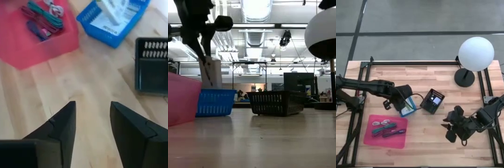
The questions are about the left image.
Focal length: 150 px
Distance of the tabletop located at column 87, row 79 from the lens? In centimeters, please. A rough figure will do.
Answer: About 33 cm from the camera.
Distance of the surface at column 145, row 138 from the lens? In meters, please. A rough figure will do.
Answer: That's 0.06 m.
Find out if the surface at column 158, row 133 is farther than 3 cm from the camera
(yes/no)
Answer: yes
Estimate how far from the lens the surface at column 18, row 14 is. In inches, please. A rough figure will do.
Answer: 18 in or so.
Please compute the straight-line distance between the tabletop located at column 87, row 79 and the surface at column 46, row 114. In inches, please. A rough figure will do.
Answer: roughly 4 in
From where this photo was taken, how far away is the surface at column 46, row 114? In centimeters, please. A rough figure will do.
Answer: It's about 31 cm away.
